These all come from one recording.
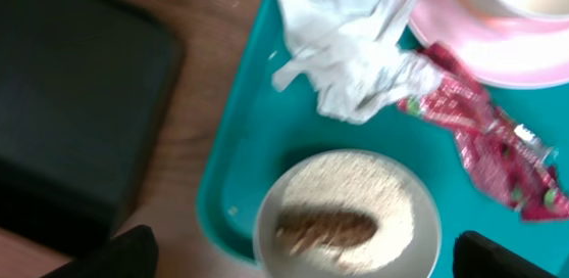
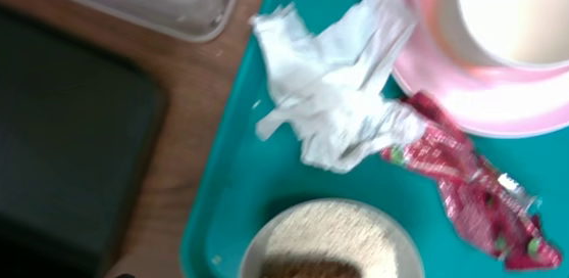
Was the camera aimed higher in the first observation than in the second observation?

no

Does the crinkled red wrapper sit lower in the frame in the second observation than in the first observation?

yes

